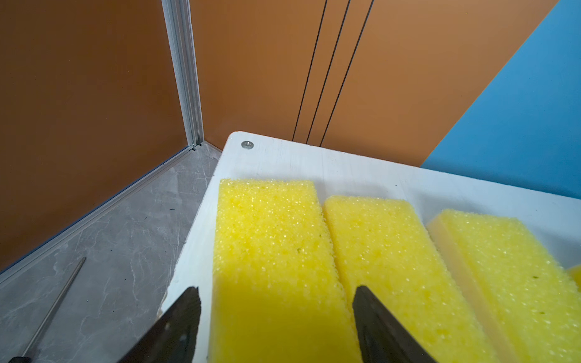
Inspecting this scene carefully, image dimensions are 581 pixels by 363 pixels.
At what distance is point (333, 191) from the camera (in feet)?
0.615

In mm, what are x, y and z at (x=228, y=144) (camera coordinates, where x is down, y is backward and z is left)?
(-33, -201, 60)

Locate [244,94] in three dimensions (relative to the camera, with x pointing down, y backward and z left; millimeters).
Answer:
(-211, -540, 120)

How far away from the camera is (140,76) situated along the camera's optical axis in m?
0.479

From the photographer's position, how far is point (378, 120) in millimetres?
424

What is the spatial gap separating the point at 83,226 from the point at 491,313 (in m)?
0.670

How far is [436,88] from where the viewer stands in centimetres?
35.2

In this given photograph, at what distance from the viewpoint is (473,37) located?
0.987 ft

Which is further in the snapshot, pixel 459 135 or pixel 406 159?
pixel 406 159

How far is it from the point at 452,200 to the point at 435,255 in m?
0.100

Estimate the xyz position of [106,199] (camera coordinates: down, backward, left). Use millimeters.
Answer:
(43, -529, 479)

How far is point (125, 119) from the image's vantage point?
0.489 meters

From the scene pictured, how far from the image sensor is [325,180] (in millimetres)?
195

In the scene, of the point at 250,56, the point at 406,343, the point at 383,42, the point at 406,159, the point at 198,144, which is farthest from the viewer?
the point at 198,144

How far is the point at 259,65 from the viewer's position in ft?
1.557

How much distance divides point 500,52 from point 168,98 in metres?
0.689

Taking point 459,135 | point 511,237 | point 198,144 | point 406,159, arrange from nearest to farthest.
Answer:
point 511,237 < point 459,135 < point 406,159 < point 198,144

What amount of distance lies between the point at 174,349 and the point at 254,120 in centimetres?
54.7

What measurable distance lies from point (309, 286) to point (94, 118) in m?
0.562

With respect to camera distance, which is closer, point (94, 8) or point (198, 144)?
point (94, 8)

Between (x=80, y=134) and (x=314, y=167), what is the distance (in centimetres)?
51.2

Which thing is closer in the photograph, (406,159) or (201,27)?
(406,159)

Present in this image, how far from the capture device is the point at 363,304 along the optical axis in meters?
0.087
